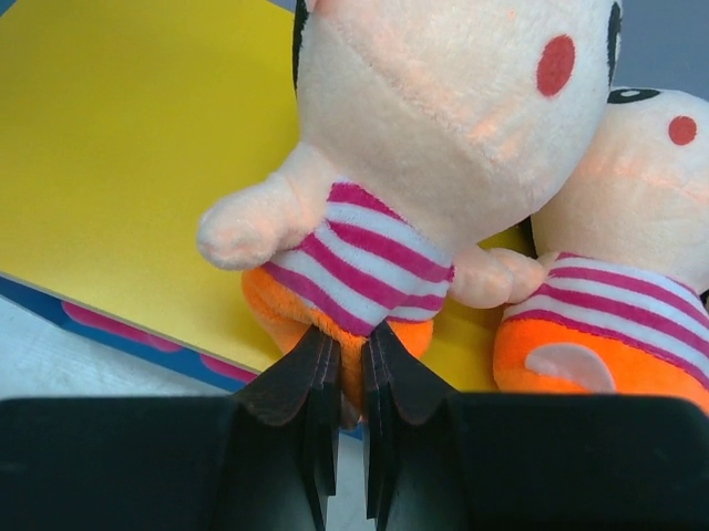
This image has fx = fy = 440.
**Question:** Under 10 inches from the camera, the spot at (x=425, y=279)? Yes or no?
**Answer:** Yes

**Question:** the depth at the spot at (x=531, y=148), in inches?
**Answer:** 4.2 inches

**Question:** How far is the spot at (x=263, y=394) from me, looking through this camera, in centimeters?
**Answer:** 7.8 centimeters

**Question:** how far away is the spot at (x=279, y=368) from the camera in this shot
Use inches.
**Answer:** 3.7 inches

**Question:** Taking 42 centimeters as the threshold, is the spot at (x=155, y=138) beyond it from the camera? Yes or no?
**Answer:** No

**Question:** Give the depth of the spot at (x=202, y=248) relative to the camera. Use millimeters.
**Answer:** 107 millimeters

